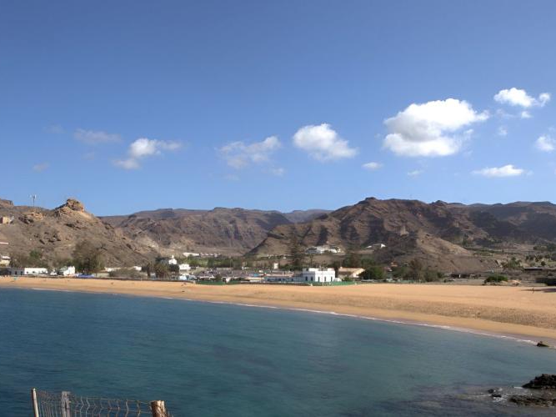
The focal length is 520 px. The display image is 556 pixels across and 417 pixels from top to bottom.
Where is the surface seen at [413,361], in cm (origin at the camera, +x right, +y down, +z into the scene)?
(715, 818, 2864)

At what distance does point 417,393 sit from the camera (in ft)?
71.6

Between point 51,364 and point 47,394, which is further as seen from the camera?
point 51,364

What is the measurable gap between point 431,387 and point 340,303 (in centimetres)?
4017

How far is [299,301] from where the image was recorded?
2605 inches

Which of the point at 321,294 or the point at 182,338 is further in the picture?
the point at 321,294

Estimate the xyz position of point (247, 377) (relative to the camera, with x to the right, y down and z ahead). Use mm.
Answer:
(-1397, 7750, 23977)

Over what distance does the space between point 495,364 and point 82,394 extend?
20.6 meters

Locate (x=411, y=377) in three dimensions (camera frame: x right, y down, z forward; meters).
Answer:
(6.15, 7.86, 24.94)

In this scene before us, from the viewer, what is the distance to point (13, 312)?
5009 cm

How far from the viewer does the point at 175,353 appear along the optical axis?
2943cm

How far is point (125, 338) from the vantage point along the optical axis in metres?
34.7

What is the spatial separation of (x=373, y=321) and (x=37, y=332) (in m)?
27.8

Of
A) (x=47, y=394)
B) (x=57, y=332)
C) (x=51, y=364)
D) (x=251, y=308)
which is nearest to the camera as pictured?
(x=47, y=394)

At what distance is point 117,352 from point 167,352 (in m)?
2.85

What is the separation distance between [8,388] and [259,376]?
35.3 ft

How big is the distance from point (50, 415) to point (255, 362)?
14020mm

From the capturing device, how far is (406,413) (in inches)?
739

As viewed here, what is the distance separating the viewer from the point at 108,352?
29.3 meters

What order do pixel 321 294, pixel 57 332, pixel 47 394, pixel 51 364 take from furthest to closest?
1. pixel 321 294
2. pixel 57 332
3. pixel 51 364
4. pixel 47 394

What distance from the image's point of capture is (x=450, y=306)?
52.1 metres

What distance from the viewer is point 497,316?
46247mm
